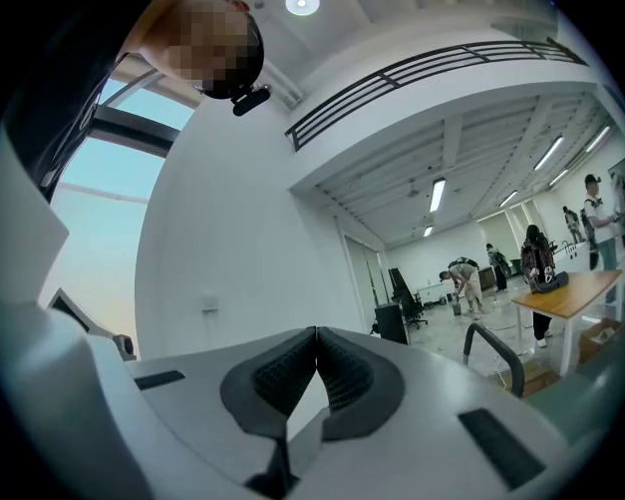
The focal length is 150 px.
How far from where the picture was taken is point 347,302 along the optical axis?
1913 mm

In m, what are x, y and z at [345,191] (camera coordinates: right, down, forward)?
(0.515, -0.929, 2.245)

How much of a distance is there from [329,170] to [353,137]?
1.321 ft

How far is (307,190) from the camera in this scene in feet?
5.698

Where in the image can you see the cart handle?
[503, 353]

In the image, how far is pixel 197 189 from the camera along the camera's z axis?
80.1cm

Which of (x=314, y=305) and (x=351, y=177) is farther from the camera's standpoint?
(x=351, y=177)

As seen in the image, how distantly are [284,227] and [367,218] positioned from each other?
2.467 meters

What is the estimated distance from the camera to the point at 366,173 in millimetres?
1904

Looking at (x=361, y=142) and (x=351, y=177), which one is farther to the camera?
(x=351, y=177)

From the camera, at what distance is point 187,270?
0.645 metres

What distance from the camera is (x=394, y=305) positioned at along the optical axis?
206.2 cm

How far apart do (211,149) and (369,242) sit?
412.7cm

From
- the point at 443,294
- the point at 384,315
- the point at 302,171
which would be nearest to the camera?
the point at 302,171

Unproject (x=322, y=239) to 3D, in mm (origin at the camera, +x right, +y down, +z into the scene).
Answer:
(129, -141, 1921)

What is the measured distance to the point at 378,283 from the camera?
425.9 cm

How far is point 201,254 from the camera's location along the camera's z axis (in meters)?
0.730

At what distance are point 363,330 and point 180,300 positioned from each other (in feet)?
7.353
